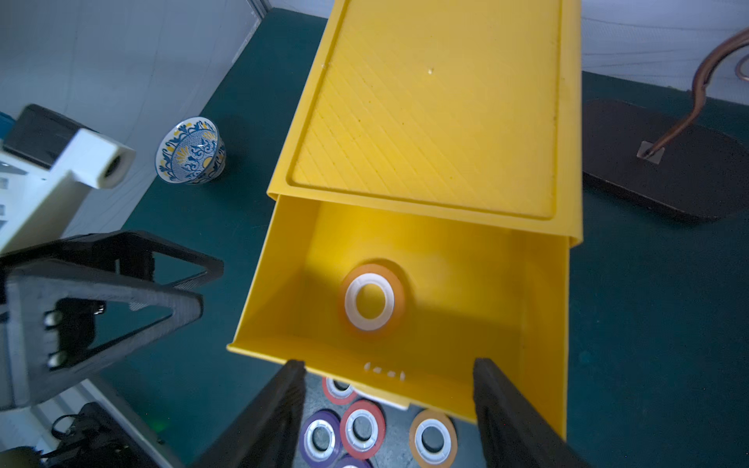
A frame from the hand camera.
how far ahead along the gripper direction is the black metal stand at (657,162)
Answer in a sentence. -> That'd be 27.4 cm.
which direction should the robot hand go, and how much, to face the black metal stand at (657,162) straight on
Answer in a sentence. -> Translate 34.9 cm to the right and 1.0 cm up.
